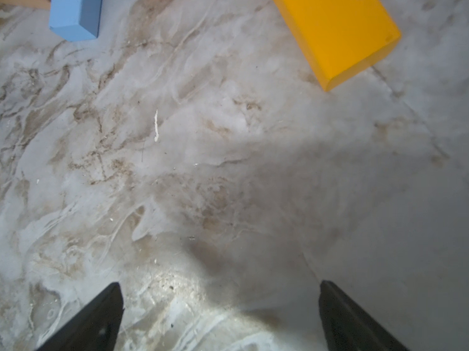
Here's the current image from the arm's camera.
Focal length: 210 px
Please give the horizontal and the vertical move that line up the jaws with the orange-yellow block at pixel (337, 32).

Along its own axes, the gripper should go toward the orange-yellow block at pixel (337, 32) by 1.9 in right and 3.8 in up.

